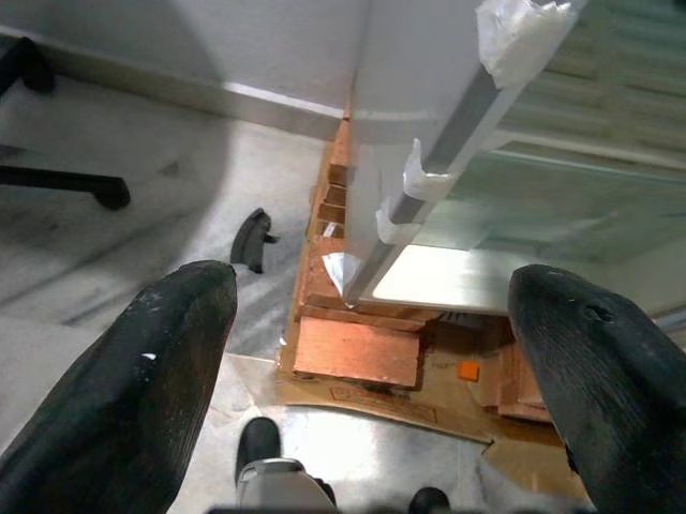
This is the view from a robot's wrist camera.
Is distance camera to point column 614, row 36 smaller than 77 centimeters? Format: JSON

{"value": true}

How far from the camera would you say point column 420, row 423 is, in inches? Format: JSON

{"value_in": 26}

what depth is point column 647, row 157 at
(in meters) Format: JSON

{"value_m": 0.39}

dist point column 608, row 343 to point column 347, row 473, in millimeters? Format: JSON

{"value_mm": 700}

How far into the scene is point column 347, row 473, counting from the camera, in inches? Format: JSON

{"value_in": 27}

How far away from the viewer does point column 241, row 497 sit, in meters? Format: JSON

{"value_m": 0.35}

